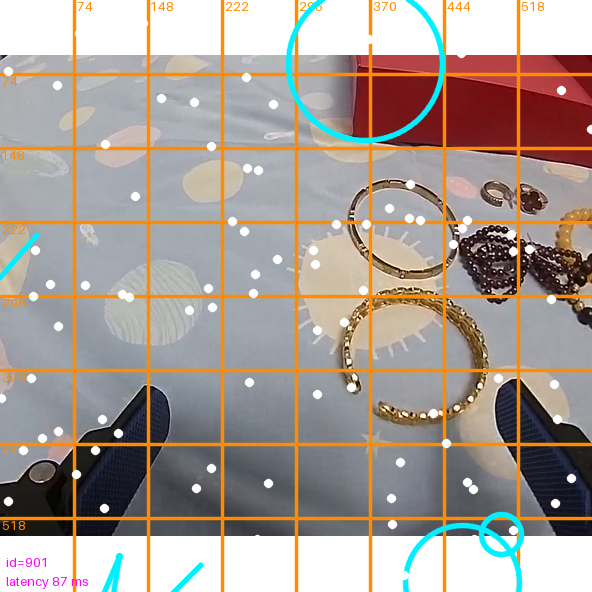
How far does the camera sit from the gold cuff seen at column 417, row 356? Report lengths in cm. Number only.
15.4
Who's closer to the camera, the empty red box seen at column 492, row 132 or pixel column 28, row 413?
pixel column 28, row 413
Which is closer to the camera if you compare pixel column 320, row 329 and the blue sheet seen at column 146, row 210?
pixel column 320, row 329
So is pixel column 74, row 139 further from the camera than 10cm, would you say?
yes
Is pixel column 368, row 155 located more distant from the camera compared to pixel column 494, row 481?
yes
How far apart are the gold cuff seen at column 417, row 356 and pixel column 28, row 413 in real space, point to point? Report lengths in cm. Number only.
16.9
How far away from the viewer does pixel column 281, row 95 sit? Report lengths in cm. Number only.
26.3
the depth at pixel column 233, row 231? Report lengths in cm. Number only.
19.3
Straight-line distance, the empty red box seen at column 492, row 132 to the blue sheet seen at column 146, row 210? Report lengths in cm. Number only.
20.8
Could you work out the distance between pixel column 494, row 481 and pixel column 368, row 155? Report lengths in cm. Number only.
18.2
